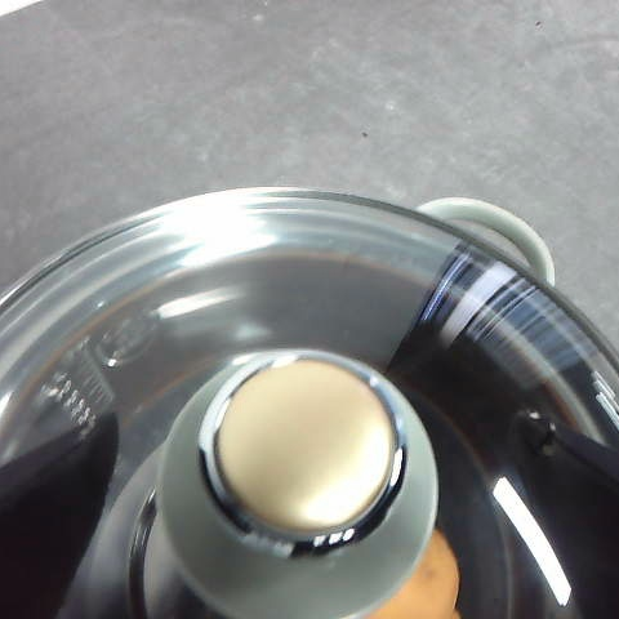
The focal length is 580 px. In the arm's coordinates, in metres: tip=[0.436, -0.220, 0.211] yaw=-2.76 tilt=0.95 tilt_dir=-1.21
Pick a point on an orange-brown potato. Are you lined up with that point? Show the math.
Orange-brown potato: at (427, 596)
Going straight down, the gripper lands at: (317, 428)
Gap right in the picture: about 0.042 m
Gap up in the picture: about -0.020 m
Picture right, in the arm's axes = (cos(yaw), sin(yaw)) = (cos(-2.76), sin(-2.76)) = (-0.928, -0.372)
Picture up, in the arm's axes = (-sin(yaw), cos(yaw)) = (0.372, -0.928)
Move = gap right * picture right + gap up * picture up = 0.042 * (-0.928, -0.372) + (-0.020) * (0.372, -0.928) = (-0.046, 0.003) m
Goal = tip + move = (0.436, -0.220) + (-0.046, 0.003) = (0.390, -0.217) m
Distance to move = sqrt((-0.046)^2 + 0.003^2) = 0.046 m
Lined up (within 0.02 m)? 0.046 >= 0.02, so no
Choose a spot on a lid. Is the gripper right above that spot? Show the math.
Lid: at (160, 312)
Going straight down, the gripper lands at: (317, 428)
Gap right in the picture: about -0.057 m
Gap up in the picture: about 0.072 m
Picture right, in the arm's axes = (cos(yaw), sin(yaw)) = (cos(-2.76), sin(-2.76)) = (-0.928, -0.372)
Picture up, in the arm's axes = (-sin(yaw), cos(yaw)) = (0.372, -0.928)
Move = gap right * picture right + gap up * picture up = -0.057 * (-0.928, -0.372) + 0.072 * (0.372, -0.928) = (0.080, -0.046) m
Goal = tip + move = (0.436, -0.220) + (0.080, -0.046) = (0.516, -0.266) m
Distance to move = sqrt(0.080^2 + (-0.046)^2) = 0.092 m
Lined up (within 0.02 m)? 0.092 >= 0.02, so no
